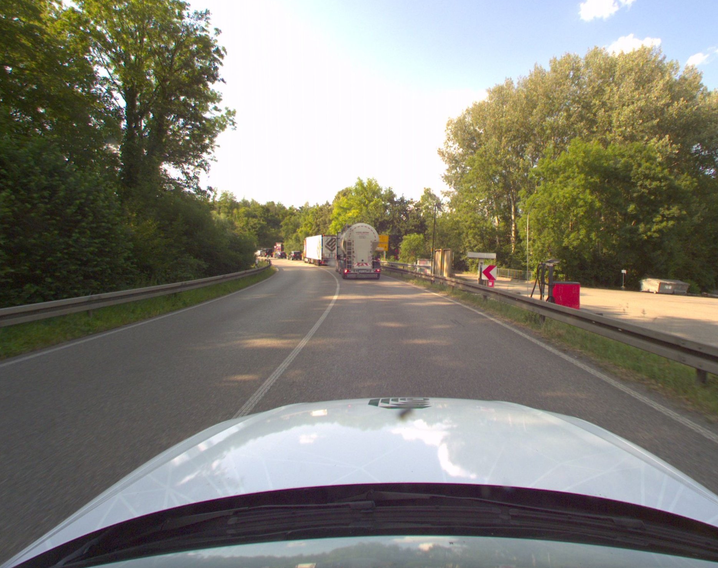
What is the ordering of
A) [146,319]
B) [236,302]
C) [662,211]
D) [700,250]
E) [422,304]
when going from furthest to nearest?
[700,250] → [662,211] → [236,302] → [422,304] → [146,319]

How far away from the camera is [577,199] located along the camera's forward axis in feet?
107

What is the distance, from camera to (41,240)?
9812 mm

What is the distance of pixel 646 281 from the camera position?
35.0 m

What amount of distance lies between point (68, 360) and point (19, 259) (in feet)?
16.2

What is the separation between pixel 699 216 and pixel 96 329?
5901 cm

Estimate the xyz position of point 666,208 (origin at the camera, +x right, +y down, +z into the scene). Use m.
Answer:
(30.26, -7.22, 33.38)

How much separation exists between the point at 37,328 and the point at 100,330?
1.12 metres

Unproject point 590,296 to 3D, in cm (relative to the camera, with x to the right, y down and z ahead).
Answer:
(1563, 83, 2374)

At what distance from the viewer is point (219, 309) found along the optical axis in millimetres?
11643

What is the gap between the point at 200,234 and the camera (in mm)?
19513

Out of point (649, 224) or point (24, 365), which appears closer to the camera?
point (24, 365)

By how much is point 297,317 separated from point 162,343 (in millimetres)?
3172

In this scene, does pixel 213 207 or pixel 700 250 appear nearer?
pixel 213 207

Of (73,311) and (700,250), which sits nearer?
(73,311)

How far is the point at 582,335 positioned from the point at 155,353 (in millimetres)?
7597

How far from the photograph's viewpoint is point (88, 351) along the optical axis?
6794mm

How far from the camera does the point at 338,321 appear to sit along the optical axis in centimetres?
898

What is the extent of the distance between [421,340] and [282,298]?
8243 millimetres

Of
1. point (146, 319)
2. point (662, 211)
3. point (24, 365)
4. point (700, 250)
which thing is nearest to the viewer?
point (24, 365)

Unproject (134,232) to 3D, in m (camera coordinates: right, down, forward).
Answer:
(-8.07, -1.88, 14.28)

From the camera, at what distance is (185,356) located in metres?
6.24

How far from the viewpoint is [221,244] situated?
20.3 m
